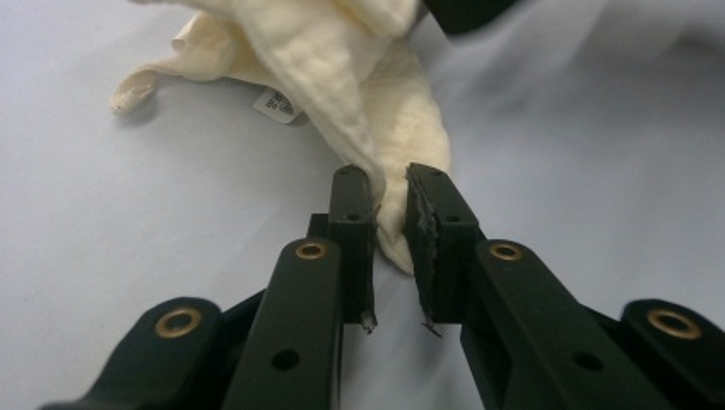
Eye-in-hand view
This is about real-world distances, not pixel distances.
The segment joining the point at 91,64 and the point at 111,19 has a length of 2.5cm.
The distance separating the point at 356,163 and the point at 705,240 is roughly 11.5cm.
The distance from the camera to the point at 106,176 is 11.2cm.
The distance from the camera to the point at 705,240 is 11.5cm.
